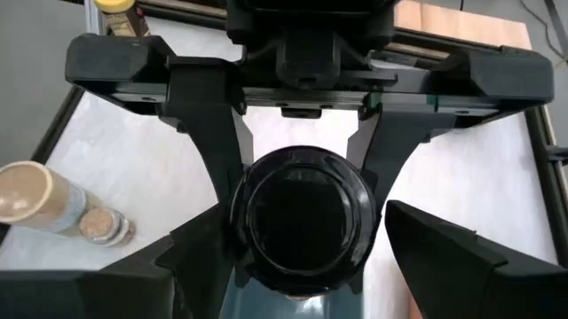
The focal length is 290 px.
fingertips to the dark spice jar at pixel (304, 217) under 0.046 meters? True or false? True
